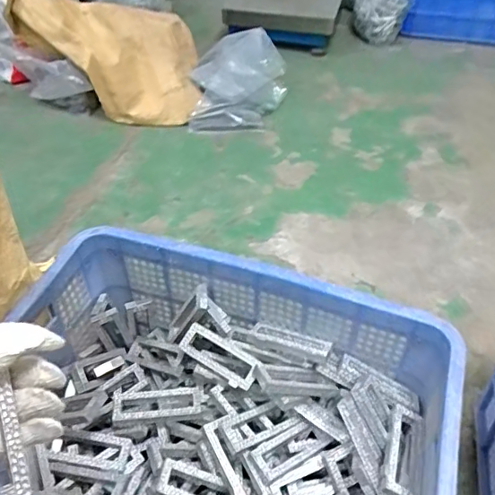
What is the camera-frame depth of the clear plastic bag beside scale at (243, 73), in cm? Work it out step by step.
Edge pixels: (238, 32), (237, 129)
Real size across the view ~ 29.2 cm
Size in pixels = sqrt((238 - 237)**2 + (129 - 32)**2) = 97 px
Focal length ~ 500 px
Distance from the camera = focal length * real size / size in pixels = 500 * 29.2 / 97 = 150.5 cm
